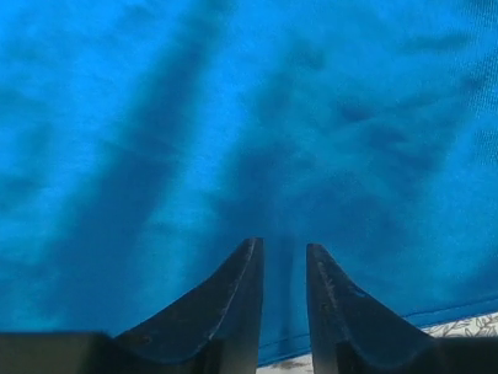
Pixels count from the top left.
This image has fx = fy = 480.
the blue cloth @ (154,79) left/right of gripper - Left
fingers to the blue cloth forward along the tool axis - 5.0 cm
